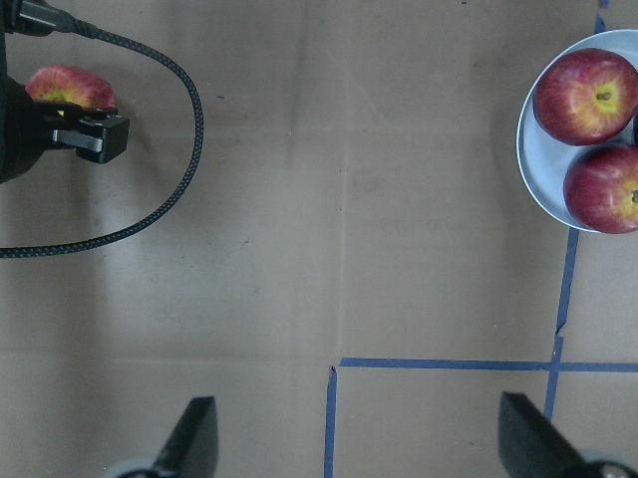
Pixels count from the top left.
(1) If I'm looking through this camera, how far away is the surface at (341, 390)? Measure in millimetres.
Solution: Depth: 497 millimetres.
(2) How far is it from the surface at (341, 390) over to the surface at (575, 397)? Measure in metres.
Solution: 0.255 metres
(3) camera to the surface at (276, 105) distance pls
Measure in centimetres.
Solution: The camera is 43.7 centimetres from the surface at (276, 105).
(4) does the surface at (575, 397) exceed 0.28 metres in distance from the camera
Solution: yes
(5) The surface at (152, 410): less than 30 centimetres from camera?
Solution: no
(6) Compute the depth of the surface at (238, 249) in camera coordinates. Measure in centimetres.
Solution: Close to 46.5 centimetres.
